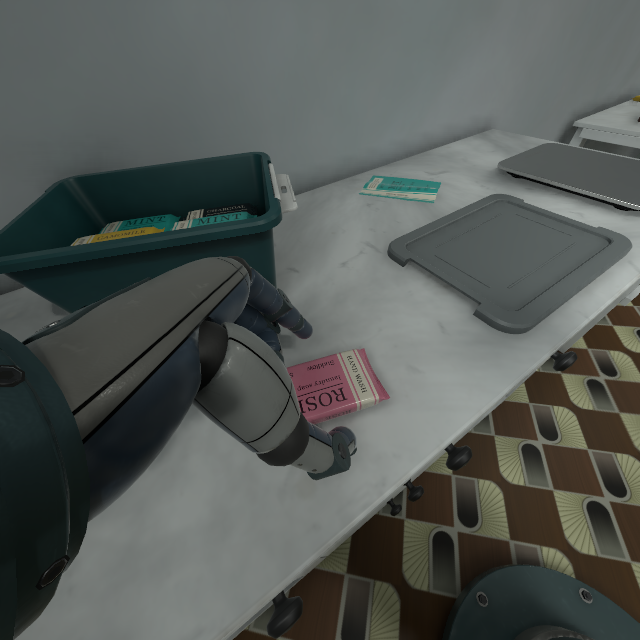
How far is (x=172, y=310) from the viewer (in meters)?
0.072

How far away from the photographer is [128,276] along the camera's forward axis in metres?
0.220

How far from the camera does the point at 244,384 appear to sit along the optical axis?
0.080m

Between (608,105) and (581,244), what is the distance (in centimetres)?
109.0

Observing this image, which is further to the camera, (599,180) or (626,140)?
(626,140)

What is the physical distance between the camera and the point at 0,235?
208 millimetres

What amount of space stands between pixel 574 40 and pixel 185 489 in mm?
1112

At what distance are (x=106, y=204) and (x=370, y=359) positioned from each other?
13.45 inches

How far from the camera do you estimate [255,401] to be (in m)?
0.083

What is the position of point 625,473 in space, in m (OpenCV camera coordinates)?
(0.957, 0.481, 0.834)

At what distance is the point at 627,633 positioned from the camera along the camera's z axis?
598 millimetres

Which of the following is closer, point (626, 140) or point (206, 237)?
point (206, 237)

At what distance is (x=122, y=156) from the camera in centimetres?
31.7

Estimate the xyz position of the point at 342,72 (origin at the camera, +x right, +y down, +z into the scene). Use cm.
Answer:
(3.3, -36.5, 39.2)

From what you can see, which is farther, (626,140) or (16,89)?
(626,140)

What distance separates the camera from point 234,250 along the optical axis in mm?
220

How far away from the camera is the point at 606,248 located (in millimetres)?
300

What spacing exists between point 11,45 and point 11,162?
0.100 meters

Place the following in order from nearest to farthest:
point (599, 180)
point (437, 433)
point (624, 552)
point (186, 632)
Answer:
point (186, 632)
point (437, 433)
point (599, 180)
point (624, 552)

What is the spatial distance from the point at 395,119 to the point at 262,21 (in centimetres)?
27.1

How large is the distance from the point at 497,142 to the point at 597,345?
3.616ft

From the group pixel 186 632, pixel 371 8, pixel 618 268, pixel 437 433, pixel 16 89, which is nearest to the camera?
pixel 186 632

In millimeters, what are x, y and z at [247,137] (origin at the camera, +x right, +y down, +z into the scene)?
(-102, -258, 376)
